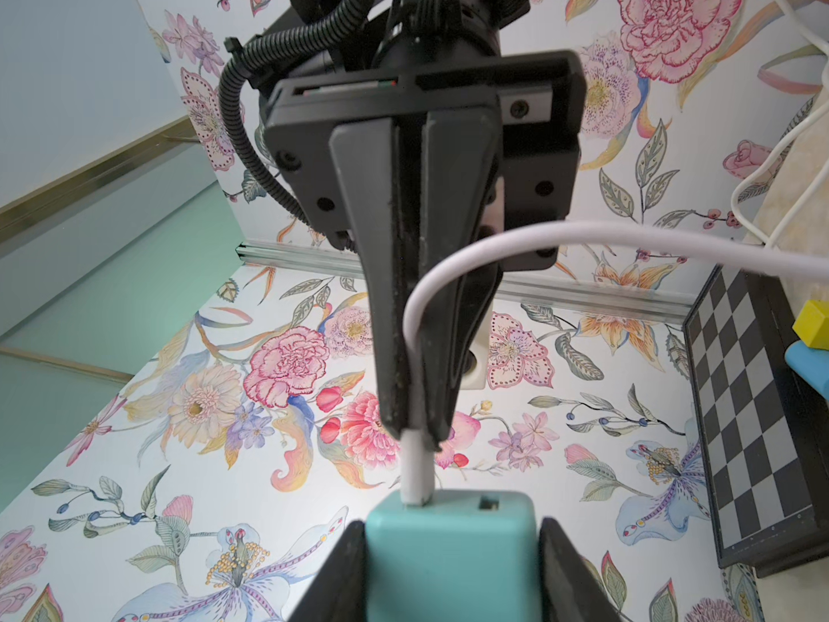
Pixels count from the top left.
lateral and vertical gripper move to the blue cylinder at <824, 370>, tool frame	Right 302 millimetres, down 86 millimetres.
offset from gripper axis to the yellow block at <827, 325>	Right 308 millimetres, down 57 millimetres.
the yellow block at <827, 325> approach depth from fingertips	221 millimetres.
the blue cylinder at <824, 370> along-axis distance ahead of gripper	202 millimetres.
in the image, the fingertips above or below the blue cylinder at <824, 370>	Below.
